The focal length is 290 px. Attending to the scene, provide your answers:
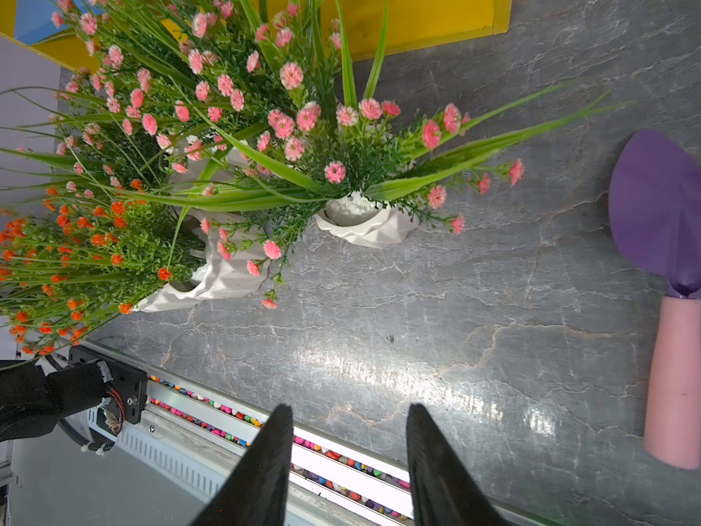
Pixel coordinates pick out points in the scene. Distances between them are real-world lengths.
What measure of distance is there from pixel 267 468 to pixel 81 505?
683 millimetres

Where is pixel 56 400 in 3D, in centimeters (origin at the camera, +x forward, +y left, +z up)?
(39.3, 39.4, -17.1)

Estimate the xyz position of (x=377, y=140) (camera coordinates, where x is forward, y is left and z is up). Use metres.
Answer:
(0.148, -0.014, 0.058)

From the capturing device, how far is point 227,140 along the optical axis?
0.170 m

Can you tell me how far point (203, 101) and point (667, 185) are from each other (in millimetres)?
302

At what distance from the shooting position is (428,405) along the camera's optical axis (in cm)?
27.4

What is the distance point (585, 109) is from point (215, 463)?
51.8cm

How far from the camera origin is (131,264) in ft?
0.721

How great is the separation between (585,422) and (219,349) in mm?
377

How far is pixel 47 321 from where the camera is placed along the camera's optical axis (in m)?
0.236

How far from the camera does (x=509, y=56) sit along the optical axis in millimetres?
250

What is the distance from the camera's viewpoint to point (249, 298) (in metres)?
0.359

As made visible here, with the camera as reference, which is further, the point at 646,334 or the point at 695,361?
the point at 646,334

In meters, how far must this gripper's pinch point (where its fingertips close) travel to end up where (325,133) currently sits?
0.132

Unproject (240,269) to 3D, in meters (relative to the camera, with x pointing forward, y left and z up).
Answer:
(0.304, 0.114, -0.006)

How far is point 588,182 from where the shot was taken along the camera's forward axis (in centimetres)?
22.8

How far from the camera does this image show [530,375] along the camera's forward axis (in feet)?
0.797

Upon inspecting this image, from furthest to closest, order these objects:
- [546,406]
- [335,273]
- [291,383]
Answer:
[291,383], [335,273], [546,406]

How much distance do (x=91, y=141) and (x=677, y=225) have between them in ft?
1.437

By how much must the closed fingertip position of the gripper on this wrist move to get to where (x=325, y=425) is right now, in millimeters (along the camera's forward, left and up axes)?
(220, 26, -112)

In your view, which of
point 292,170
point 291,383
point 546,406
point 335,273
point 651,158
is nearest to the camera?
point 292,170

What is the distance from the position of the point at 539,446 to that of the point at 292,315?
0.249 metres

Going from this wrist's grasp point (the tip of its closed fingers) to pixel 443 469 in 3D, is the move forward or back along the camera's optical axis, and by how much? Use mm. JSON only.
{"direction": "back", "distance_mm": 25}

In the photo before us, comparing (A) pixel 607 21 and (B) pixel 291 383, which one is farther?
(B) pixel 291 383

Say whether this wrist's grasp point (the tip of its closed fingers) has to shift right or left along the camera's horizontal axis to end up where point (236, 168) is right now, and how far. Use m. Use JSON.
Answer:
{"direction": "left", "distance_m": 0.071}

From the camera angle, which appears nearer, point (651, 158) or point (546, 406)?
point (651, 158)

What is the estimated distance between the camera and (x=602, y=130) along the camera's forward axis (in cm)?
22.5
